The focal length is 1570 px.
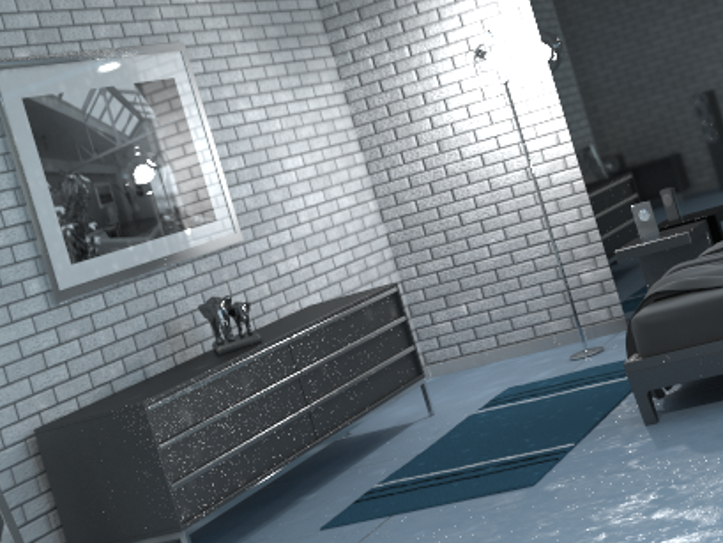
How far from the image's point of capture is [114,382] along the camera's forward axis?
666 cm

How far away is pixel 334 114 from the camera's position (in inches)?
352

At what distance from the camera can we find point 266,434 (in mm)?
6515

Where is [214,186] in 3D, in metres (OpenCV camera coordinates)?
(-0.70, -0.41, 7.63)

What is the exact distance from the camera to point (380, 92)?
29.5 feet

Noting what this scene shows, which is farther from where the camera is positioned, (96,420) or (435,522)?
(96,420)

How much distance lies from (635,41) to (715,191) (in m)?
0.90

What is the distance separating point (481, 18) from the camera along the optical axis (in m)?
8.64

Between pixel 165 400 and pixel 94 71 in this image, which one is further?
pixel 94 71

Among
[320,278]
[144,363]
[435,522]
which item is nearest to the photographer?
[435,522]

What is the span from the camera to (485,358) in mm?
9006

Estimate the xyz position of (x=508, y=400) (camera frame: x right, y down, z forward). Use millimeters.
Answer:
(699, 610, 7505)

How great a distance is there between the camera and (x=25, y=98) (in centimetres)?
654

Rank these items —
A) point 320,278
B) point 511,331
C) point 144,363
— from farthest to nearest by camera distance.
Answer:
point 511,331 > point 320,278 > point 144,363

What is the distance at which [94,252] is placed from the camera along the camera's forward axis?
264 inches

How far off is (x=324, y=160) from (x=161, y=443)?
3.06 meters

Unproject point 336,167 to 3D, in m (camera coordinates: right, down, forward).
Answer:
(-0.14, -0.58, 8.80)

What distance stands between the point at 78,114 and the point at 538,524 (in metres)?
2.88

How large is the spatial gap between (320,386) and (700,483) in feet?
7.91

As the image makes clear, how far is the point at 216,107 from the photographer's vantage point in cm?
784

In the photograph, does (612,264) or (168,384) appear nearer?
(168,384)

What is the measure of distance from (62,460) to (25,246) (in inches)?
34.8

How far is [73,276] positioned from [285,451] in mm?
1129
